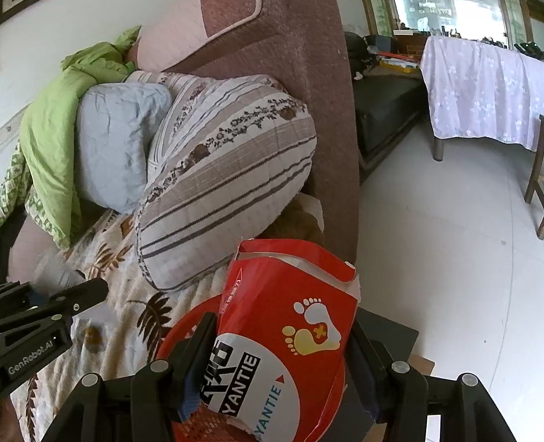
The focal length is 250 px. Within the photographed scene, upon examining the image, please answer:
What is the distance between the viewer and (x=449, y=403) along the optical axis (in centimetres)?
4.8

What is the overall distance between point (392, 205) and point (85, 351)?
115.6cm

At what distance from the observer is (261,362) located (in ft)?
0.251

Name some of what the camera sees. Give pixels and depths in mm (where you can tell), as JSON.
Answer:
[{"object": "red mesh basket", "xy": [217, 438]}, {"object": "torn red carton", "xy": [282, 328], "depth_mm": 83}, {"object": "dark box", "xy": [388, 336], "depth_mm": 360}]

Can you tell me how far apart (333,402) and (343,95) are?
52.9cm

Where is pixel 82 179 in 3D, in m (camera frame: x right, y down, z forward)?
(-0.564, -0.142, 0.586)

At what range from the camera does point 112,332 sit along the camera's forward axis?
28.6 cm

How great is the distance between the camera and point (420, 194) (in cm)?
103.9

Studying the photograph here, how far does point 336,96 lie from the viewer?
456 mm

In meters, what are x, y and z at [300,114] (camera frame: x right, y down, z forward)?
(0.033, -0.129, 0.282)

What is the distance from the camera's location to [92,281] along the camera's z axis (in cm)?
14.7

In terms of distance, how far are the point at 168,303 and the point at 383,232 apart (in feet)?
2.737

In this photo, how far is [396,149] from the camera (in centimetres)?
143.3

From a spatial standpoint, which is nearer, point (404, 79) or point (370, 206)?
point (370, 206)

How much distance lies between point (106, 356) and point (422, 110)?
2099 mm

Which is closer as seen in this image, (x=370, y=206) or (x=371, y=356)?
(x=371, y=356)

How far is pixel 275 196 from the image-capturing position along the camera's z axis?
0.311m
